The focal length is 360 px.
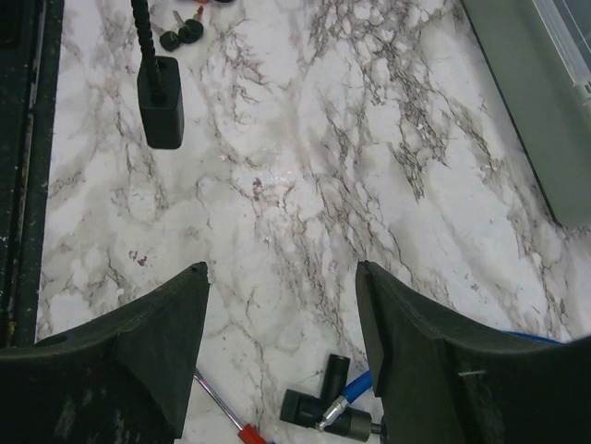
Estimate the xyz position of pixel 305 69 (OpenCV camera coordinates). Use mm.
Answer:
(8, -181, 423)

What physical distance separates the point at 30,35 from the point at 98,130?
15.2cm

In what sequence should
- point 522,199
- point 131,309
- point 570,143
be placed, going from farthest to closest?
1. point 522,199
2. point 570,143
3. point 131,309

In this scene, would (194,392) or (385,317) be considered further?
(194,392)

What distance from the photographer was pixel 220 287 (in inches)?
13.56

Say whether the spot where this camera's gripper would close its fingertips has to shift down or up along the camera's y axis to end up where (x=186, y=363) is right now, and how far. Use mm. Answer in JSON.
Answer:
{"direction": "down", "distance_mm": 27}

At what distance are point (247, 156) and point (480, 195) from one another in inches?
10.12

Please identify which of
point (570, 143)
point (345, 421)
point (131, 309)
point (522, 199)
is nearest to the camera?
point (131, 309)

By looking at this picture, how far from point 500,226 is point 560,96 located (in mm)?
135

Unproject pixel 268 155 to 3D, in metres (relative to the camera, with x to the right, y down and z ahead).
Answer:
(-0.032, -0.073, 0.388)

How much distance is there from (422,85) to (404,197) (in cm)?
14.8

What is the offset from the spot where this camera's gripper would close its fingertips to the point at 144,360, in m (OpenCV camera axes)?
(-0.032, 0.014, -0.060)

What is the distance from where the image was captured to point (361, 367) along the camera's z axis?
333 millimetres

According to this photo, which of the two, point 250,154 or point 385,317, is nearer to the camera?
point 385,317

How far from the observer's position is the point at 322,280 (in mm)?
354

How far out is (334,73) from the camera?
42.5cm

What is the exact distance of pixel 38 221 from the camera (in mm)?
353

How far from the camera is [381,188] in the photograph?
1.269 feet

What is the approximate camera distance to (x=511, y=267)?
1.220ft

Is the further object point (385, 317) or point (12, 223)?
point (12, 223)

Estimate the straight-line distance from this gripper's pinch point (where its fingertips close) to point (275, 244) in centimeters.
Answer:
21.2

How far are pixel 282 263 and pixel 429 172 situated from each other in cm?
19.1

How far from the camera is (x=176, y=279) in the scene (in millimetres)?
125

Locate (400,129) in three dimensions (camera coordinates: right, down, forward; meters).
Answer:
(0.115, -0.107, 0.409)

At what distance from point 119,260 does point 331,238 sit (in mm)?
206

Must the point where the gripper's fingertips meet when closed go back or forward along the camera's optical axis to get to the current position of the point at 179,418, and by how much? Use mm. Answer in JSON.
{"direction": "back", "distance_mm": 37}

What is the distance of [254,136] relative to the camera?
0.39 meters
